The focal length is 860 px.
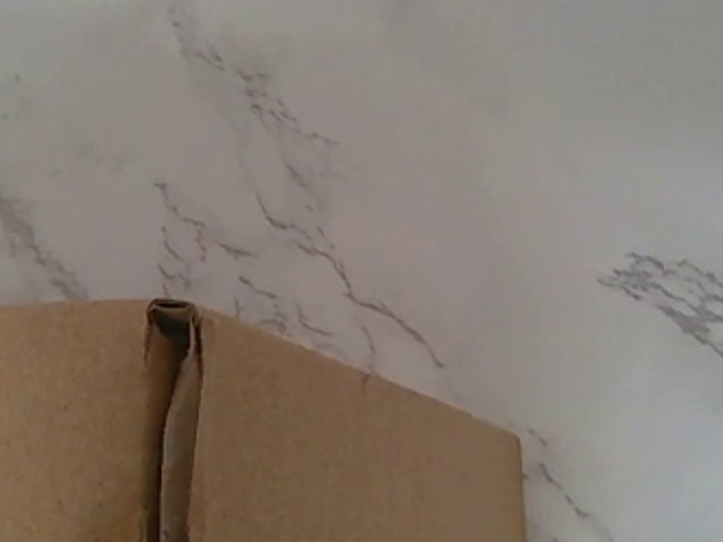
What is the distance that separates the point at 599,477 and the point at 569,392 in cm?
2.2

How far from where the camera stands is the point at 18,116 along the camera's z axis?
0.334m

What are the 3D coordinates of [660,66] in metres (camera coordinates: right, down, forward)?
(0.079, -0.054, 0.241)

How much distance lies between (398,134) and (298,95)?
0.040 meters

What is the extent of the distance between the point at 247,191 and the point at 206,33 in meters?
0.066

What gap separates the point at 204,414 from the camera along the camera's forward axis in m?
0.095

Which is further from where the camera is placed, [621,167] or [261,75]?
[261,75]

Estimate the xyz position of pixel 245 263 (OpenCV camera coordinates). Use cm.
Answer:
(-3.8, -0.2, 27.6)

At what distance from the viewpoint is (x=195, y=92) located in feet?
0.989

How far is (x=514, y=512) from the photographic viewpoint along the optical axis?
21.3 cm

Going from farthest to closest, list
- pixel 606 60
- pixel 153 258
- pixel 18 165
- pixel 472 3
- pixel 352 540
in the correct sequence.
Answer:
pixel 18 165 > pixel 153 258 > pixel 472 3 > pixel 606 60 > pixel 352 540

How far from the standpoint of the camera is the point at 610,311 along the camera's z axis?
0.752 ft

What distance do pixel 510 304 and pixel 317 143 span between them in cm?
8.2

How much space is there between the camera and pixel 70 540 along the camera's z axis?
0.292 feet

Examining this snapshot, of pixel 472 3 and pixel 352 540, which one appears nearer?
pixel 352 540

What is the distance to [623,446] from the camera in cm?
22.0

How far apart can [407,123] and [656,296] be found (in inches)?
3.48

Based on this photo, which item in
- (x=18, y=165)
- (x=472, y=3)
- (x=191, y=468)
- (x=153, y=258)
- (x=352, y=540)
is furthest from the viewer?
(x=18, y=165)

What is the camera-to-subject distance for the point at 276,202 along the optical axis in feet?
0.909

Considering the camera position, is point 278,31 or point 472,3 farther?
point 278,31

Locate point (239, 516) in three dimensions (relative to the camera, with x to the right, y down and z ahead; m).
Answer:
(-0.014, 0.029, 0.098)

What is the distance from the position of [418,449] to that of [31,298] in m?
0.203

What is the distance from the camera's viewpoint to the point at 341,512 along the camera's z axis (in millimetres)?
122
